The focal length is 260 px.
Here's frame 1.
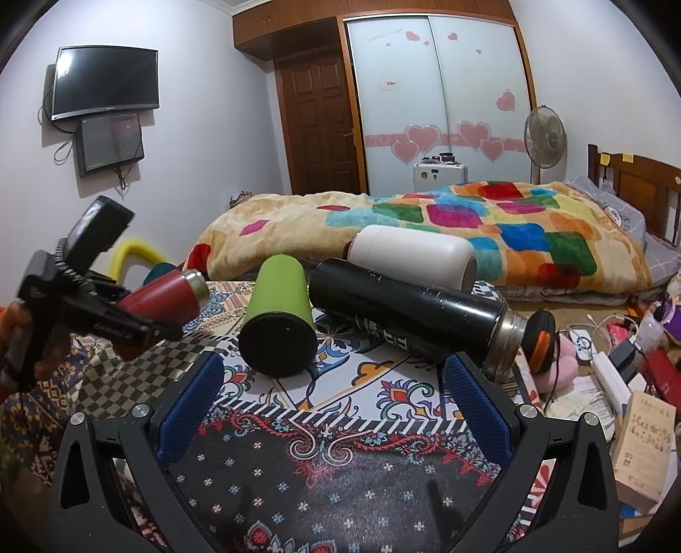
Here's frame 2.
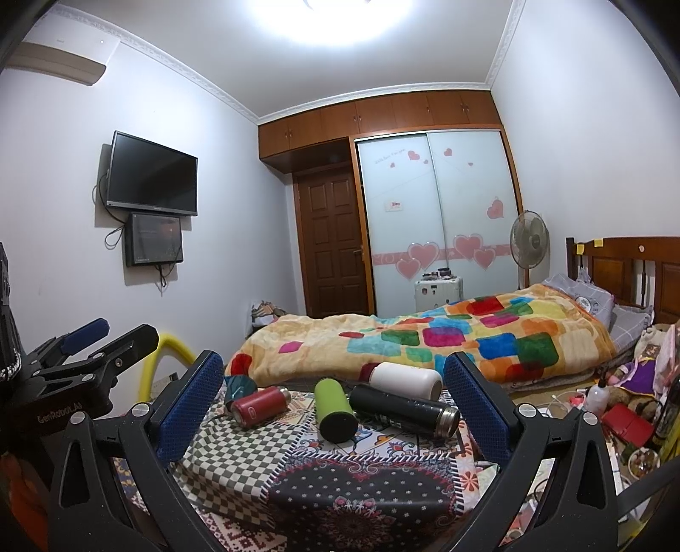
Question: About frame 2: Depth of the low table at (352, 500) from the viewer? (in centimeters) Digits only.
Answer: 24.5

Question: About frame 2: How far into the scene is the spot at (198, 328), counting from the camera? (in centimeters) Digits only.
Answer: 161.6

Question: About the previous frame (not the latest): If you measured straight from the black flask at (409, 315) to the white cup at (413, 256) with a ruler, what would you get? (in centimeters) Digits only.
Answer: 7.7

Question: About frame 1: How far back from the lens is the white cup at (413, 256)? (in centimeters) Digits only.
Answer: 24.9

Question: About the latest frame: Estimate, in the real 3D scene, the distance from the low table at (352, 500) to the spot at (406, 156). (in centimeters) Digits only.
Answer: 253.2

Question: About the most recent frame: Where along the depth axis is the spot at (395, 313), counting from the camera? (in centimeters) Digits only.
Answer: 237.9

